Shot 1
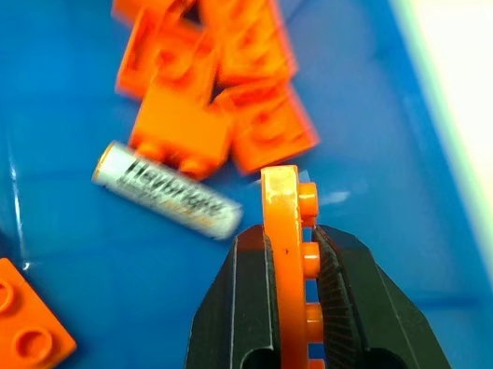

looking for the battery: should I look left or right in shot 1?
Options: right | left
left
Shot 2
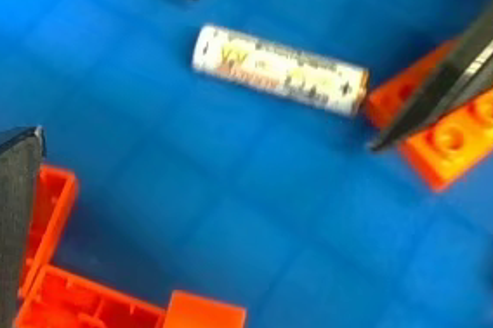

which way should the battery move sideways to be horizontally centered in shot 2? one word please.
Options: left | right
left
